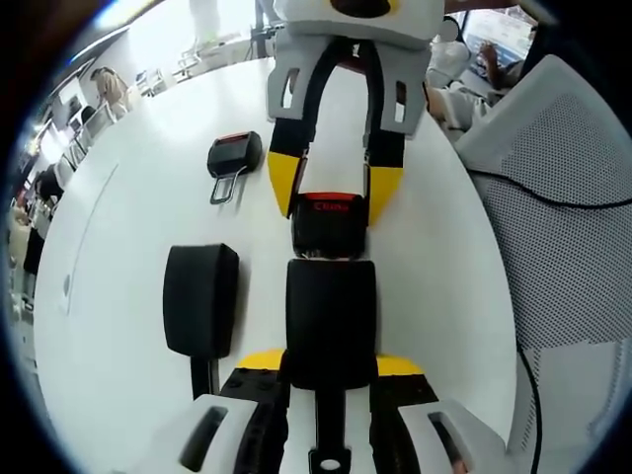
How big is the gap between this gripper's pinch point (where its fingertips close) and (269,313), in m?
0.048

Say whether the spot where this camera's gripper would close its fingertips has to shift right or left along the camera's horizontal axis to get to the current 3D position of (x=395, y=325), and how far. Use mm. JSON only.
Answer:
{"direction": "right", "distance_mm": 45}

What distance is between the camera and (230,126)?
8.72 inches

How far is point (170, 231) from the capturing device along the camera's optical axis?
157 mm

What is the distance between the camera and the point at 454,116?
2.081ft

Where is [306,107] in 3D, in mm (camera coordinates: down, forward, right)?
(-92, 109, -11)

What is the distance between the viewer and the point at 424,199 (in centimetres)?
17.6

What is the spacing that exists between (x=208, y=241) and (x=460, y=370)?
0.226 metres

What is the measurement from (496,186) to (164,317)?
33.1 cm

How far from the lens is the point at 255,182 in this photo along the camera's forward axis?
0.587 ft

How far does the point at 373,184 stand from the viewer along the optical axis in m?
0.127

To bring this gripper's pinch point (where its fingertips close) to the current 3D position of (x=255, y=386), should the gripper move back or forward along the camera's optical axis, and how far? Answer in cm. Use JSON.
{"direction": "back", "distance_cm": 4.9}

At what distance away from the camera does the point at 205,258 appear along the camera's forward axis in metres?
0.117

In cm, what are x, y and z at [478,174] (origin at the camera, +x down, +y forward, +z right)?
(-9.8, 19.3, 18.9)

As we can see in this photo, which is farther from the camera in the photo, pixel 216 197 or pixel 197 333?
pixel 216 197

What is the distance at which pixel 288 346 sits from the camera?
10.1 centimetres

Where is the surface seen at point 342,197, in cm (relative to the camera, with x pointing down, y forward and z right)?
(-3.8, 13.7, 1.2)

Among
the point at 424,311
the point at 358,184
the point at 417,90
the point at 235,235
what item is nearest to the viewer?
the point at 417,90

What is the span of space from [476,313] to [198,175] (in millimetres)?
297

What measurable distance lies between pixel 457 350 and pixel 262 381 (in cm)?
13.9

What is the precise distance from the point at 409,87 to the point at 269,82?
0.288 feet

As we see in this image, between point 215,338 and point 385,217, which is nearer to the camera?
point 215,338

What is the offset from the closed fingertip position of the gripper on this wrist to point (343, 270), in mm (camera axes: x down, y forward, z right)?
(-49, -1, 7)

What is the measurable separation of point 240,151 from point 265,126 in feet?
0.260

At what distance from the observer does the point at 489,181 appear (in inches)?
7.06

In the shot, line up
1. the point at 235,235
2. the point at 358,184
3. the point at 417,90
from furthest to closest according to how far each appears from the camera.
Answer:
the point at 358,184
the point at 235,235
the point at 417,90

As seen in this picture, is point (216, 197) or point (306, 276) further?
point (216, 197)
